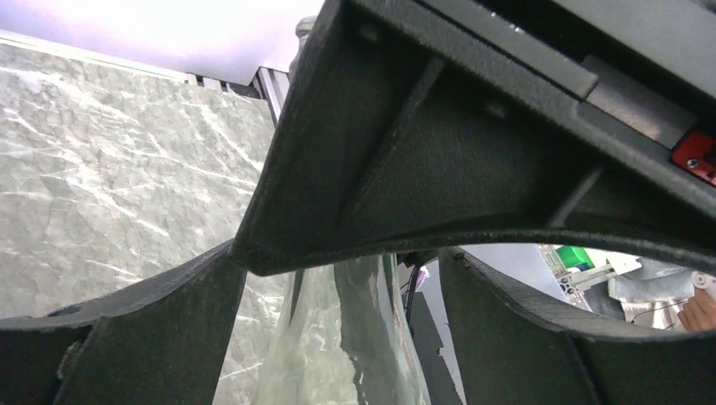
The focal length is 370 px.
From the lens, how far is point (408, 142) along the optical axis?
0.263 feet

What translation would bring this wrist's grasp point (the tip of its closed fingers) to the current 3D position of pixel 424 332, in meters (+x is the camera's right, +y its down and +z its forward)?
(0.081, 0.124, 0.254)

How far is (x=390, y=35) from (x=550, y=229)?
0.051 m

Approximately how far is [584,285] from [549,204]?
0.745m

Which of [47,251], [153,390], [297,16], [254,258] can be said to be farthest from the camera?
[297,16]

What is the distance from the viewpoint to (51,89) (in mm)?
309

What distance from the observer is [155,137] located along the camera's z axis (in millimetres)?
345

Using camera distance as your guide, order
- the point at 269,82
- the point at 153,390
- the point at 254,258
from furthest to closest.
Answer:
1. the point at 269,82
2. the point at 254,258
3. the point at 153,390

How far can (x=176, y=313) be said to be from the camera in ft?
0.294

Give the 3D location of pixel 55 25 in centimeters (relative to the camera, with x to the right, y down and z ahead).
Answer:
(-29.6, -17.6, 35.4)

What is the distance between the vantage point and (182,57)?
0.434 m

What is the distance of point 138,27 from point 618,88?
1.506 ft

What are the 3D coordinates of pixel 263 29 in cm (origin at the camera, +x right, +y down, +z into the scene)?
(-11.7, -21.9, 45.2)

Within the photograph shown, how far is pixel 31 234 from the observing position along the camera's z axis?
0.809 feet

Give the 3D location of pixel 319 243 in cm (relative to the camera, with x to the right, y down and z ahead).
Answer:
(-1.0, 1.0, 9.7)

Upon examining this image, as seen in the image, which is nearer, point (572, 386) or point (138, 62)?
point (572, 386)

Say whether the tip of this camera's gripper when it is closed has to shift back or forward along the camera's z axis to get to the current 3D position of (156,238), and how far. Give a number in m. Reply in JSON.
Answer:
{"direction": "forward", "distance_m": 0.144}

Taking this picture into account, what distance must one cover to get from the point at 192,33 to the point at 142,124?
145 millimetres

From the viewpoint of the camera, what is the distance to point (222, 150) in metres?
0.382

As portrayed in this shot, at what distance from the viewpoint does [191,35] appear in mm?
421

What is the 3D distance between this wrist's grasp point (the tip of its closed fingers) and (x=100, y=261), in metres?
0.214

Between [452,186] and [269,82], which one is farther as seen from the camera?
[269,82]

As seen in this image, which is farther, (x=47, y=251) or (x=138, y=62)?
(x=138, y=62)

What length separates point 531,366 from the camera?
0.070m

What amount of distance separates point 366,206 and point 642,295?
44.93 inches

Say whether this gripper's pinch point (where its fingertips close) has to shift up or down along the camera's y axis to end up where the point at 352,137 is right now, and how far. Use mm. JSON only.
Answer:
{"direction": "up", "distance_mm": 33}
